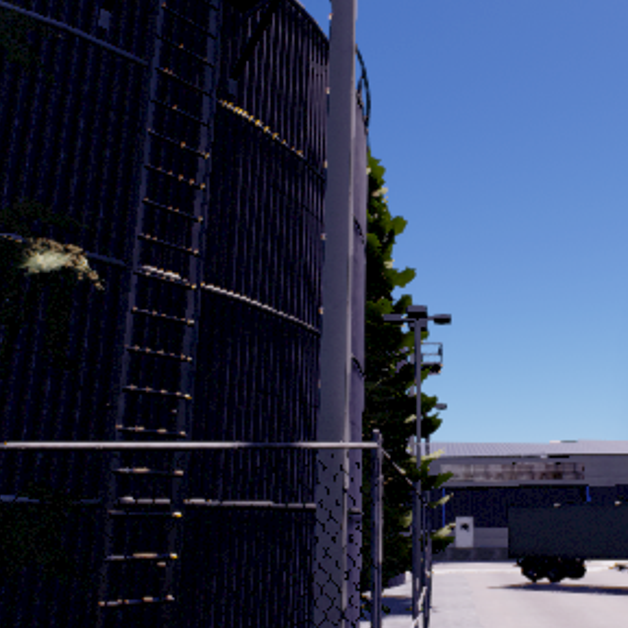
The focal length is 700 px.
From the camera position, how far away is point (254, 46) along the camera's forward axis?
11.8m

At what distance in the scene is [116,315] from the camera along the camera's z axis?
32.1ft

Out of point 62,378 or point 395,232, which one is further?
point 395,232

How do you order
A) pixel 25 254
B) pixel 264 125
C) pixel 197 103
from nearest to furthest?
1. pixel 25 254
2. pixel 197 103
3. pixel 264 125

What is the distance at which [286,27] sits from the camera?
13.4 m

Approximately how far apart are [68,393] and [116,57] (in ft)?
15.8

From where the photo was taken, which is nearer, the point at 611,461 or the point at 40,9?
the point at 40,9

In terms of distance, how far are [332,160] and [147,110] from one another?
589 centimetres

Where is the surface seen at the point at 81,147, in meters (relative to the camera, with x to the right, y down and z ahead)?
(-2.96, -2.18, 10.06)

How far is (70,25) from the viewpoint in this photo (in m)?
10.4

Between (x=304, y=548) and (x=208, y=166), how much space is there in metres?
6.22

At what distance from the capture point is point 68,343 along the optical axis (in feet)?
30.7

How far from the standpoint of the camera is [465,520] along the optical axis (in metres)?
59.8

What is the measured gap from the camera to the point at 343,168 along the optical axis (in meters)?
5.12

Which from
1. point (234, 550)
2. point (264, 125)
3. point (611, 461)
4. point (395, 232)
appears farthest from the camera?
point (611, 461)

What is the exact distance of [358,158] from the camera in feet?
53.1

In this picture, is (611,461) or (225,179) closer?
(225,179)

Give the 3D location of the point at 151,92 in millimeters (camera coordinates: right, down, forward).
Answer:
(-2138, -3031, 10354)

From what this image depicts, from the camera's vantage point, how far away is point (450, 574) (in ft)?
127

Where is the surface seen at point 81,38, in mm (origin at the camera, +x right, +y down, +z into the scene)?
(-3041, -3727, 10418)

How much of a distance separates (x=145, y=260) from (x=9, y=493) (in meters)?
3.40

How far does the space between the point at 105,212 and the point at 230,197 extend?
2.09 m

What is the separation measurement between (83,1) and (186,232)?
3.38 meters
